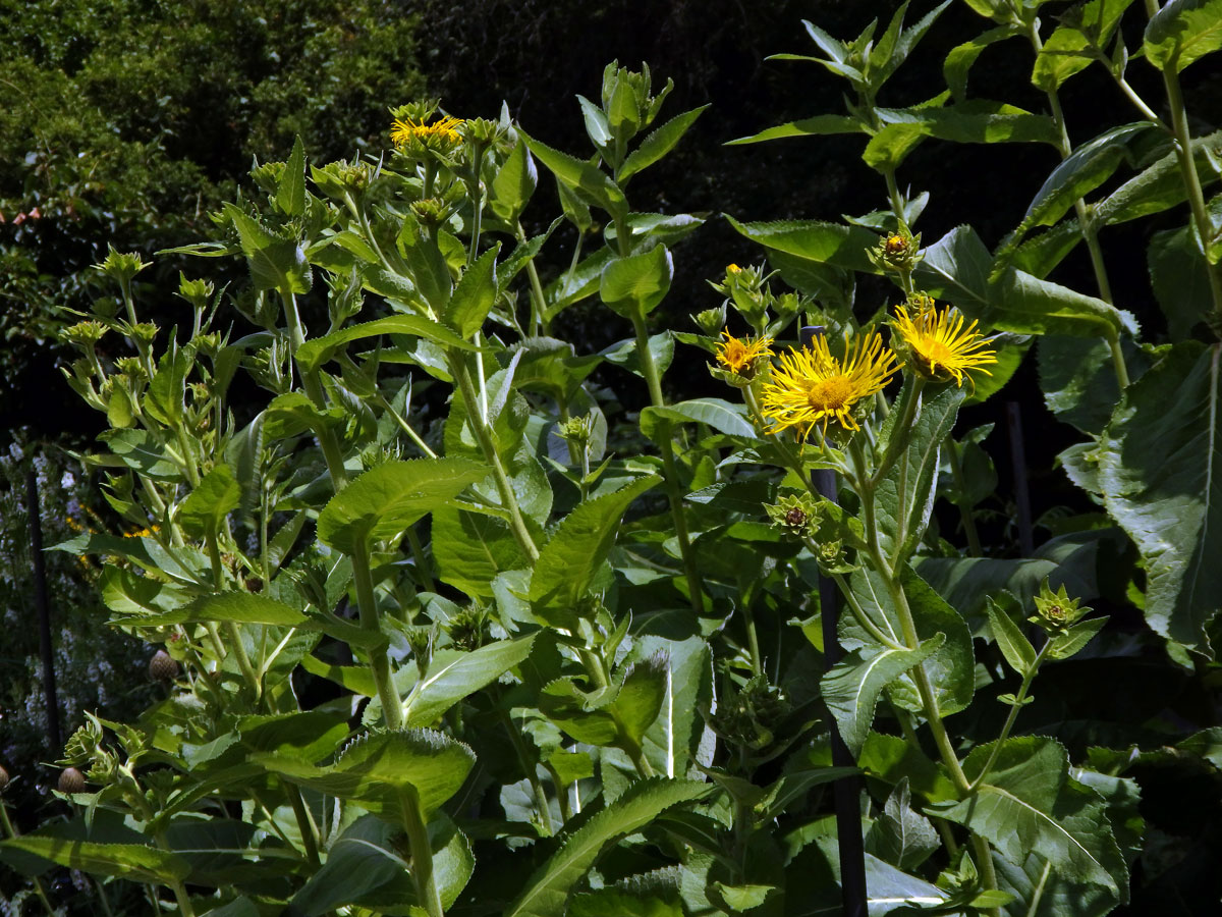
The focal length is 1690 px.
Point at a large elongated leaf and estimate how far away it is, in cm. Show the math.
Location: (385, 770)
Endpoints: (256, 760), (473, 763)
Span in pixels = √((473 - 256)² + (763 - 760)²) = 217 px
Real span ≈ 11.0 cm
Depth = focal length × real span / span in pixels = 1690 × 11.0 / 217 = 85.7 cm
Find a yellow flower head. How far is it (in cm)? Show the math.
Location: (826, 384)
Endpoints: (763, 412), (893, 354)
Span in pixels = √((893 - 763)² + (412 - 354)²) = 142 px
Real span ≈ 7.6 cm
Depth = focal length × real span / span in pixels = 1690 × 7.6 / 142 = 90.5 cm
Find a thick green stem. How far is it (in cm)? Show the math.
Location: (668, 467)
Endpoints: (634, 313), (698, 613)
Span in pixels = √((698 - 634)² + (613 - 313)²) = 307 px
Real span ≈ 21.7 cm
Depth = focal length × real span / span in pixels = 1690 × 21.7 / 307 = 119.5 cm
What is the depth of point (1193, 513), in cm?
102.5
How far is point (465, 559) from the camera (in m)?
1.077
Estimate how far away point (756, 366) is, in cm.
94.0
